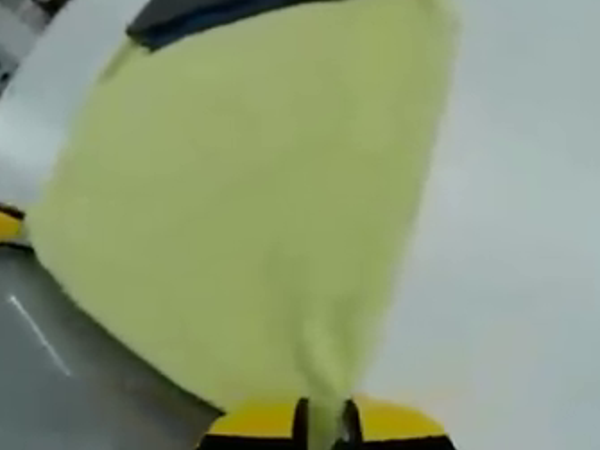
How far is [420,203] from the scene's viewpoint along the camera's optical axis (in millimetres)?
132

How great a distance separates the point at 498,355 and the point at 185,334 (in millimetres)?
131

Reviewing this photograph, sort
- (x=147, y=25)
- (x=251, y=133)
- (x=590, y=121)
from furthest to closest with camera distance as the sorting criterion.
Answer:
1. (x=147, y=25)
2. (x=251, y=133)
3. (x=590, y=121)

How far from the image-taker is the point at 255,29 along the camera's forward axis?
235 millimetres

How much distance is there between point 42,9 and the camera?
3840mm

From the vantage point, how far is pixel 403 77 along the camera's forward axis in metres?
0.153

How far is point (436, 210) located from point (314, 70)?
0.101 m

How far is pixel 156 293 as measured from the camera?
18.5cm

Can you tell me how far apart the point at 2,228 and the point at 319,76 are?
1.044ft

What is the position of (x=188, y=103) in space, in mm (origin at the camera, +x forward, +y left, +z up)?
(237, 74, 81)

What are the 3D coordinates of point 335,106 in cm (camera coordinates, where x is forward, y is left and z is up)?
(16.6, -1.6, 5.3)

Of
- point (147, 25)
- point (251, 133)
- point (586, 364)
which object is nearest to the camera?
point (586, 364)

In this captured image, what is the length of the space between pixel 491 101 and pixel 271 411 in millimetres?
137

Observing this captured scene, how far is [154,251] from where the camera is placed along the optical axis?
0.648 feet

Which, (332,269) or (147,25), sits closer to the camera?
(332,269)

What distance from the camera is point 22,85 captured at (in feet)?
3.006

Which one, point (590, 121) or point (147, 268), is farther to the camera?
point (147, 268)

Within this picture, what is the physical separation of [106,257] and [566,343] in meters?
0.245

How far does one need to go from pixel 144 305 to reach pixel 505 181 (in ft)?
0.586

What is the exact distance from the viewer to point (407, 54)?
156mm

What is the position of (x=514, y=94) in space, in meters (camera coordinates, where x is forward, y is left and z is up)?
(0.128, -0.085, 0.053)

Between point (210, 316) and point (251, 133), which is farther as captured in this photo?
point (251, 133)

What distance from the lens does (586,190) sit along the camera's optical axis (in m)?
0.102
